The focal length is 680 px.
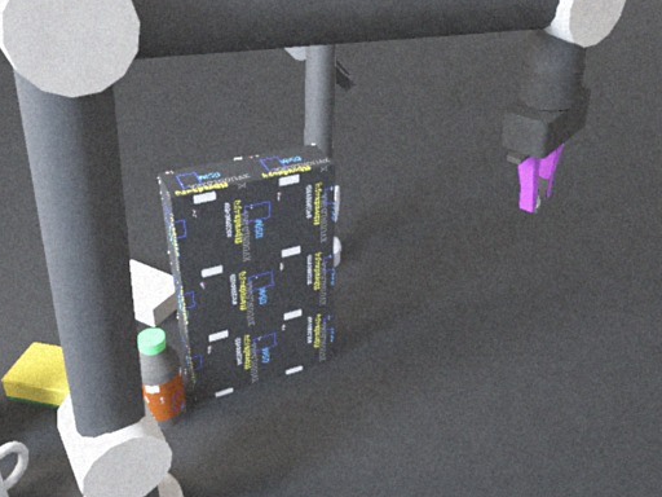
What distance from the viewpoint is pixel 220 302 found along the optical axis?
2.609 ft

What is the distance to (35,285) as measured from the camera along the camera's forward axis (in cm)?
106.0

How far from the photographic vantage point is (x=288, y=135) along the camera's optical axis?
1526mm

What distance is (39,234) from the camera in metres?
1.177

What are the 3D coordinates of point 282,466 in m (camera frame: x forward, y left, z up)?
(0.788, 0.056, -0.249)

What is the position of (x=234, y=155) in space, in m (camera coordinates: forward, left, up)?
(1.437, 0.206, 0.198)

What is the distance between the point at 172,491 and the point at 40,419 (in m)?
0.230

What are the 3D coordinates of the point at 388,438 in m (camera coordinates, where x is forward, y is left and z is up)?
(0.823, -0.069, -0.226)

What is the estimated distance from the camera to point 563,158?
4.736ft

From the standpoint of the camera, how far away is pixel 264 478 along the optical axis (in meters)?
0.775

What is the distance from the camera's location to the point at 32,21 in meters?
0.389

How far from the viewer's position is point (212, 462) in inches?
31.15

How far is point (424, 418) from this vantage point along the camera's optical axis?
2.782ft
